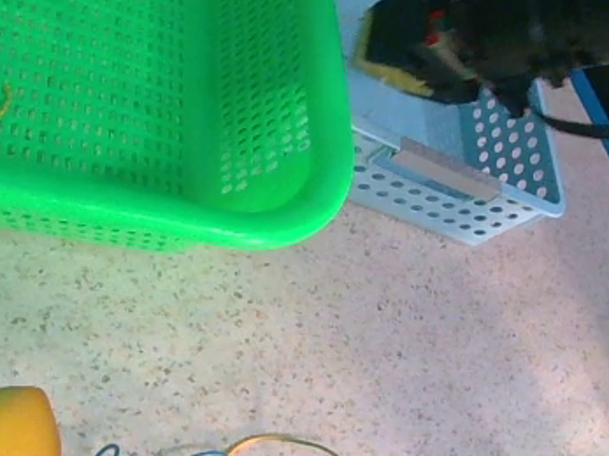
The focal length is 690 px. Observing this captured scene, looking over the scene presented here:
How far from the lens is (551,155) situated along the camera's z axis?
1.535 ft

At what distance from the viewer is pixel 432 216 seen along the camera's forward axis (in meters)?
0.466

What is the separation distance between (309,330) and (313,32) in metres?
0.167

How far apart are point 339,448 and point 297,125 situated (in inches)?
6.80

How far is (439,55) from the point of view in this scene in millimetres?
342

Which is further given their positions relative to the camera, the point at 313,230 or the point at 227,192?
the point at 227,192

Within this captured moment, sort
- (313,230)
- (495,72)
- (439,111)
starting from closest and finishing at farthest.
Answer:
(313,230) → (495,72) → (439,111)

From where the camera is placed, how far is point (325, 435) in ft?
1.221

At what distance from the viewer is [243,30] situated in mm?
418

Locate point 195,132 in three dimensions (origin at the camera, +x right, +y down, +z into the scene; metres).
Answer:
(-0.063, -0.056, 0.406)

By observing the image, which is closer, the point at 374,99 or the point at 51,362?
the point at 51,362

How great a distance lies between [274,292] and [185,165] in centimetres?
8.7

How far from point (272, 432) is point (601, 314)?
33.8 cm

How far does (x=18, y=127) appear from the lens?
0.349 meters

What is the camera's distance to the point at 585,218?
2.028ft

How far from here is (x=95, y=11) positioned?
0.407 m

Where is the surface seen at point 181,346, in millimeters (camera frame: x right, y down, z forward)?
(-60, 58, 351)

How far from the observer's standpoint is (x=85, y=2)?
40.6 centimetres

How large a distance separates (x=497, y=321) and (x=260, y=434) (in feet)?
0.689

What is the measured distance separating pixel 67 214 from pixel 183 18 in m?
0.234

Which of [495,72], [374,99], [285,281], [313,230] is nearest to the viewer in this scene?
[313,230]

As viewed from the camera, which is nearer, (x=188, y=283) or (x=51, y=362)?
(x=51, y=362)

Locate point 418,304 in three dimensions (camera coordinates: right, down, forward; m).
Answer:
(0.076, 0.050, 0.451)
